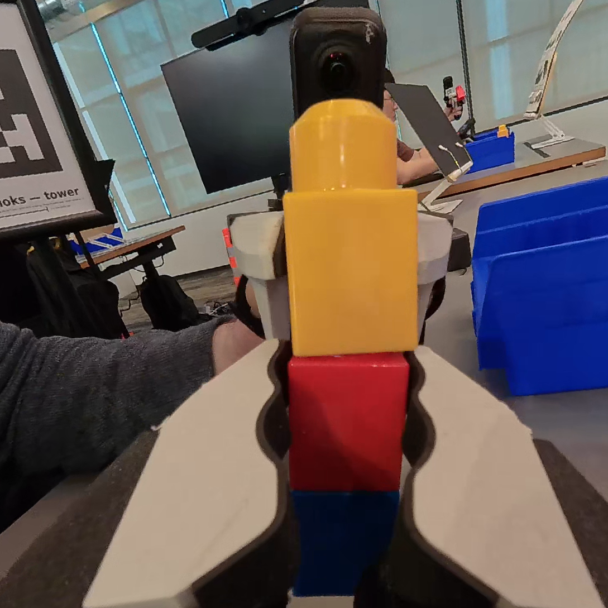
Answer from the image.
Query: Depth check: which is nearer the camera, the spot at pixel [37, 483] or the orange block at [349, 268]?
(A) the orange block at [349, 268]
(B) the spot at pixel [37, 483]
Result: (A)
Query: Tell me whether the spot at pixel [590, 497] is closer to the camera than the blue block at [344, 541].
(A) No
(B) Yes
Result: (B)
Query: From the camera's point of view, is the spot at pixel [372, 257] or the spot at pixel [476, 264] farther away?
(A) the spot at pixel [372, 257]
(B) the spot at pixel [476, 264]
Result: (B)
Query: Is the red block at [346, 419] less than 6 cm away from where the picture was taken?
(A) No
(B) Yes
Result: (A)
Query: Check: the spot at pixel [215, 186] nearer than 1000 cm to camera?
(A) Yes
(B) No
Result: (A)
Query: distance from camera to the spot at pixel [283, 442]?
(A) 7.2 cm
(B) 10.4 cm
Result: (B)
Query: How far are the spot at pixel [590, 497] and the blue block at [344, 541] from each other?
(A) 4.5 cm
(B) 7.4 cm
Result: (B)
Query: Depth to the spot at pixel [520, 483], please.
(A) 7.3 cm
(B) 3.6 cm
Result: (A)
